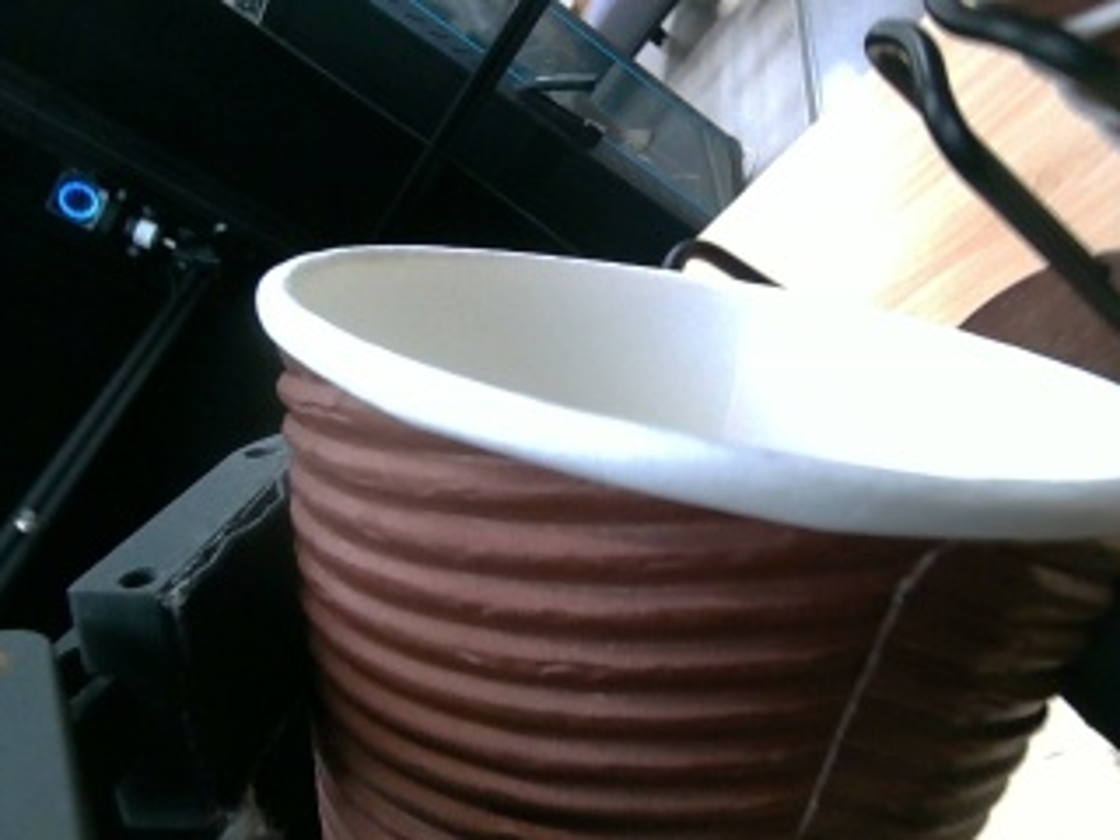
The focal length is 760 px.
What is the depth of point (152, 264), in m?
1.262
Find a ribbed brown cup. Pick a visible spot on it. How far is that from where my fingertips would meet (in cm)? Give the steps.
Where the fingertips would meet: pixel (663, 477), depth ~ 11.2 cm
Ribbed brown cup: pixel (607, 656), depth ~ 5.5 cm
Ahead = object depth - fingertip depth = 5.5 - 11.2 = -5.7 cm
Right of the fingertips ~ -0.9 cm
Down from the fingertips ~ 0.9 cm
Straight-line distance = sqrt(ahead**2 + right**2 + down**2) = sqrt((-5.7)**2 + (-0.9)**2 + 0.9**2) = 5.8 cm
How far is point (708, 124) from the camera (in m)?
2.018
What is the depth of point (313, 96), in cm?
125.0
